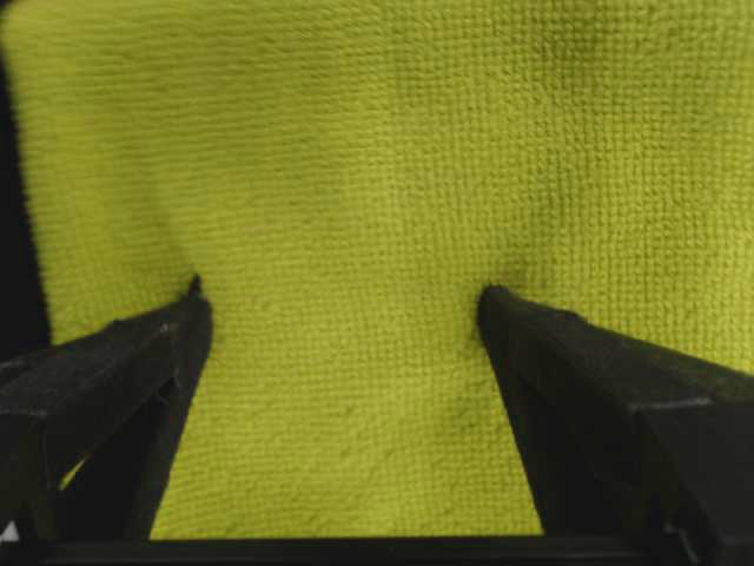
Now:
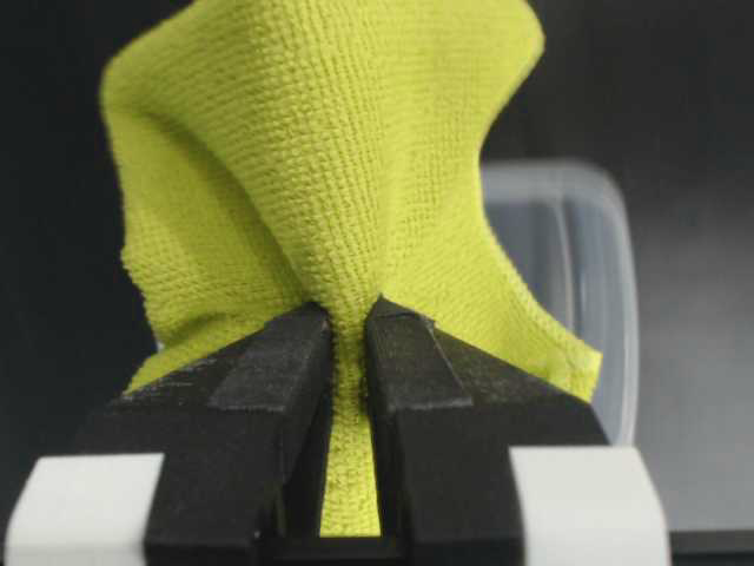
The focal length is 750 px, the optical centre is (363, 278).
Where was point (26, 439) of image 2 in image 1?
out of view
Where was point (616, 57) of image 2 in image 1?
out of view
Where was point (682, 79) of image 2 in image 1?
out of view
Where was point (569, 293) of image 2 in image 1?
out of view
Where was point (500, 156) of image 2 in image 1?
out of view
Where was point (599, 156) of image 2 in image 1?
out of view
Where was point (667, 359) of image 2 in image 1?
out of view
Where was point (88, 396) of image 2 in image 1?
out of view
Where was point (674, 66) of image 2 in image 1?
out of view
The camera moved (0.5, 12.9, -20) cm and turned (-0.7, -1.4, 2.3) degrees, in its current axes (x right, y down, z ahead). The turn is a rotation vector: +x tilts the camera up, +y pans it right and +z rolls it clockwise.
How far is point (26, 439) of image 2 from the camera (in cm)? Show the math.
Same point in image 1: out of view, so can't triangulate
Depth ≈ 40.2 cm
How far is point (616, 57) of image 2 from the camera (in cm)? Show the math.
Same point in image 1: out of view, so can't triangulate
Depth ≈ 35.3 cm
